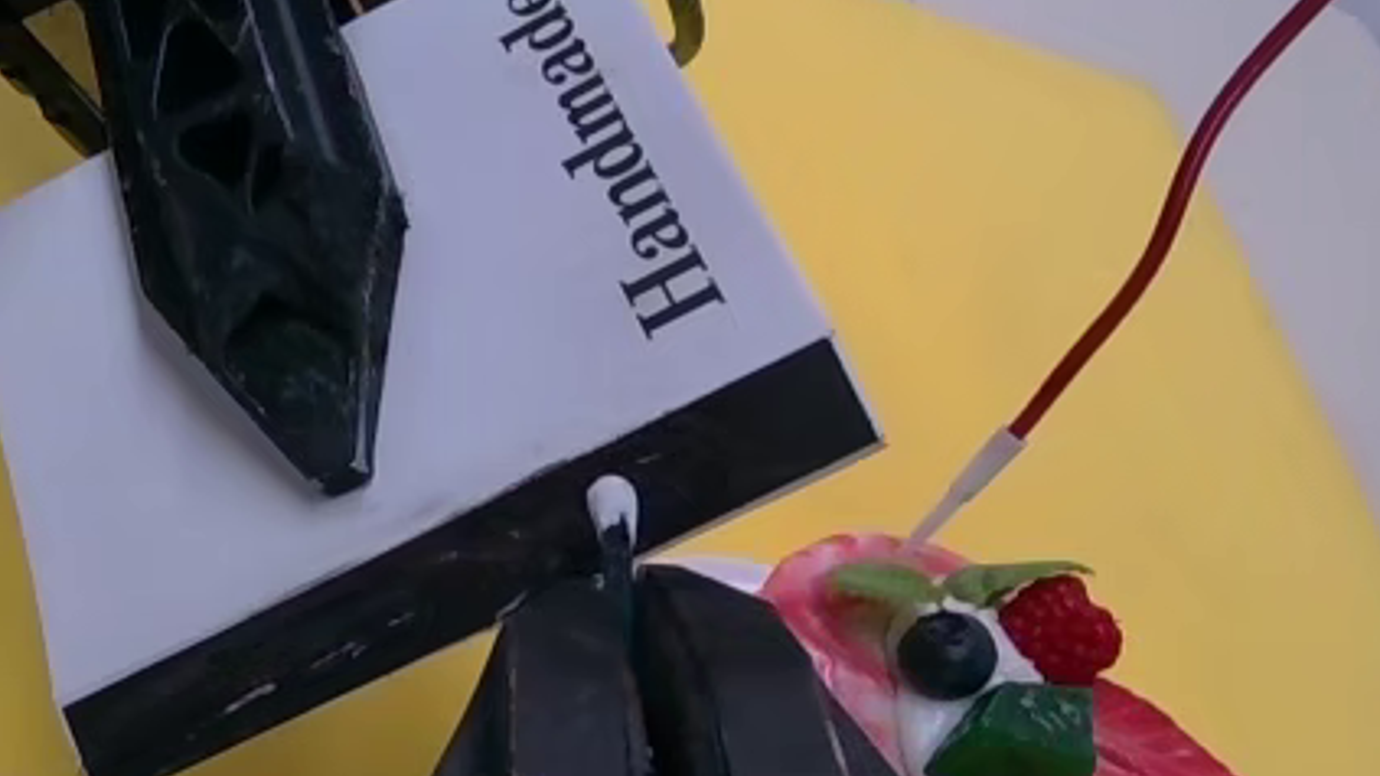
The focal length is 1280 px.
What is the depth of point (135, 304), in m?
0.130
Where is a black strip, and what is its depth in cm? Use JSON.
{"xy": [784, 422], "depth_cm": 11.2}
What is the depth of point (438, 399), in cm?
11.8
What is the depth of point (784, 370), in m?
0.112
